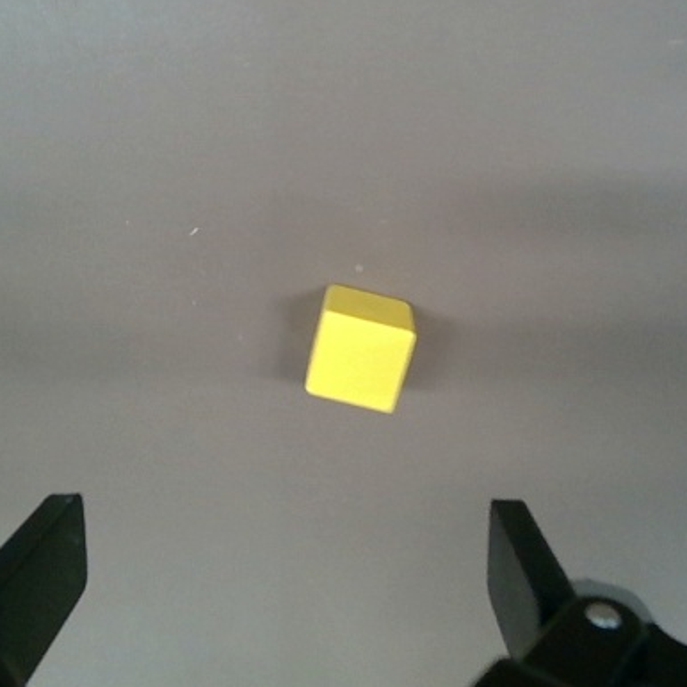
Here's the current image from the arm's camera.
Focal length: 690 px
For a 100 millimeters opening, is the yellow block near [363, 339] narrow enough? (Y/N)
Y
